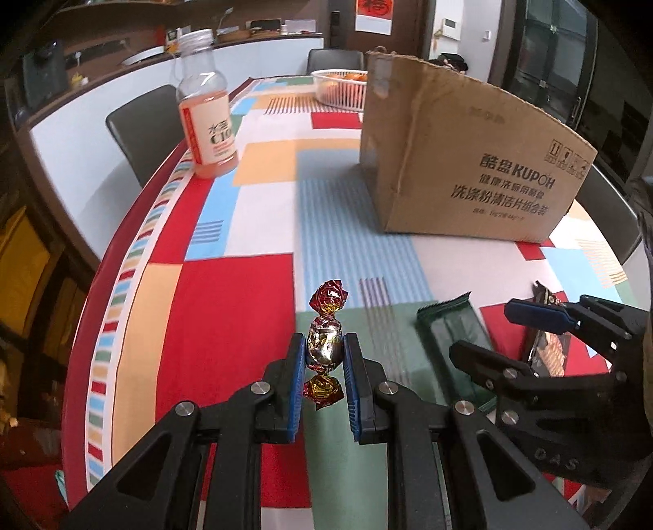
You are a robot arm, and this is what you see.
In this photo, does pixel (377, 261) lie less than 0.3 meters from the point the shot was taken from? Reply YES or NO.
YES
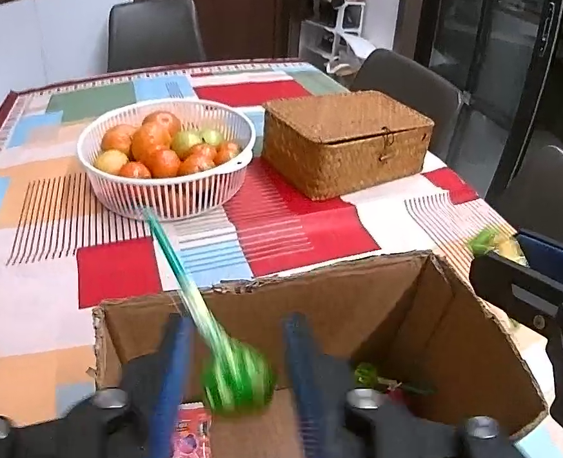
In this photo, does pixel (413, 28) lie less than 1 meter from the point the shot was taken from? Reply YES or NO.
NO
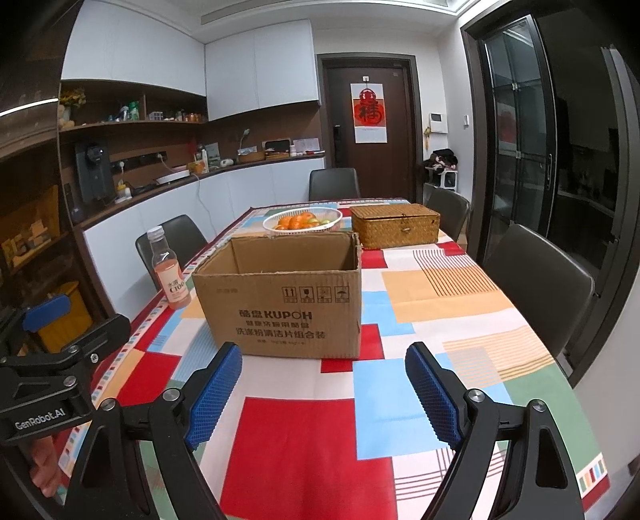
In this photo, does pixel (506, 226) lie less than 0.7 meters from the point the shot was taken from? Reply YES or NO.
NO
